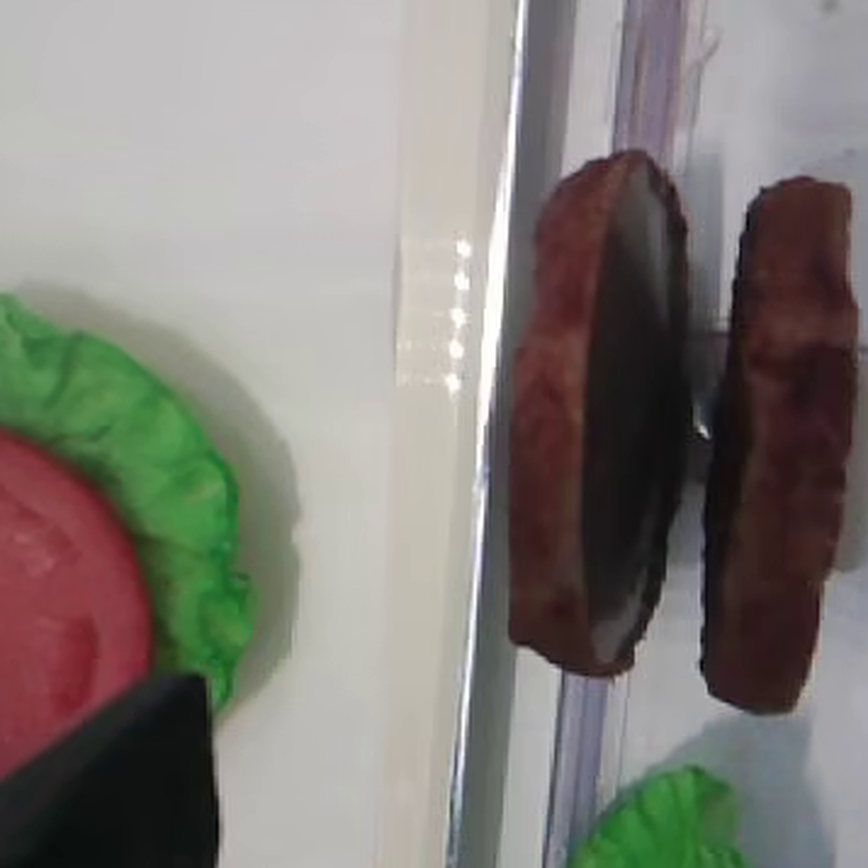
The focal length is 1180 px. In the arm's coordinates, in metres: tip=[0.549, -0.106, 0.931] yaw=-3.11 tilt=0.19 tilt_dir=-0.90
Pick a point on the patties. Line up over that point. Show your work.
Patties: at (784, 443)
Spot straight below the gripper: (593, 583)
Offset right in the picture ≈ 0.027 m
Offset up in the picture ≈ 0.023 m
Picture right, in the arm's axes = (cos(yaw), sin(yaw)) = (cos(-3.11), sin(-3.11)) = (-1.000, -0.032)
Picture up, in the arm's axes = (-sin(yaw), cos(yaw)) = (0.032, -1.000)
Move = offset right · picture right + offset up · picture up = 0.027 · (-1.000, -0.032) + 0.023 · (0.032, -1.000) = (-0.026, -0.024) m
Goal = tip + move = (0.549, -0.106) + (-0.026, -0.024) = (0.523, -0.130) m
Distance to move = √((-0.026)² + (-0.024)²) = 0.035 m
Lined up to begin with (within 0.02 m)? 0.035 ≥ 0.02, so no
